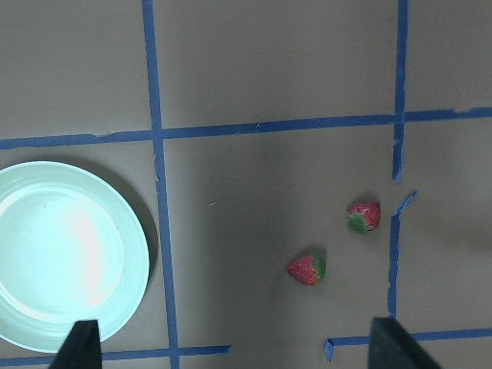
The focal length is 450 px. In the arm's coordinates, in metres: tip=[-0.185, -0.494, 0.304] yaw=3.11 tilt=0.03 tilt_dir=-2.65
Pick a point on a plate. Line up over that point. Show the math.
Plate: pixel (50, 252)
Spot straight below the gripper: (212, 203)
Error right in the image ≈ -0.169 m
Error up in the image ≈ -0.048 m
Image right, in the arm's axes = (cos(yaw), sin(yaw)) = (cos(3.11), sin(3.11)) = (-1.000, 0.032)
Image up, in the arm's axes = (-sin(yaw), cos(yaw)) = (-0.032, -1.000)
Move = error right × image right + error up × image up = -0.169 × (-1.000, 0.032) + (-0.048) × (-0.032, -1.000) = (0.171, 0.043) m
Target = tip + move = (-0.185, -0.494) + (0.171, 0.043) = (-0.014, -0.451) m
Length of the move = √(0.171² + 0.043²) = 0.176 m
Already lined up (within 0.02 m)? 0.176 ≥ 0.02, so no
